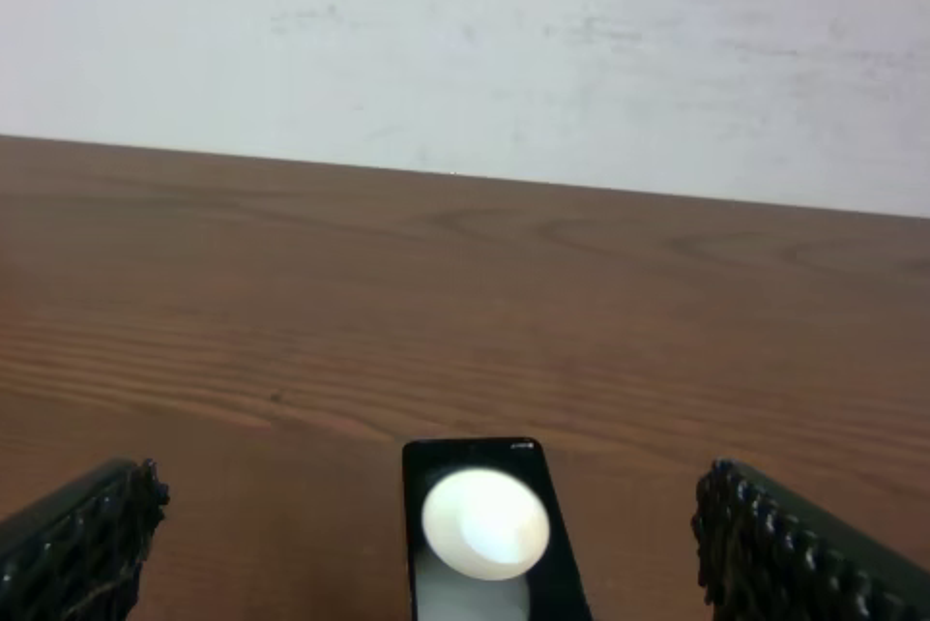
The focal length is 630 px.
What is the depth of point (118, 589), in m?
0.086
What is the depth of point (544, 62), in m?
0.558
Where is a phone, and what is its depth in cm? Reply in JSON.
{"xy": [538, 594], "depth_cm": 24.7}
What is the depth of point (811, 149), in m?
0.576
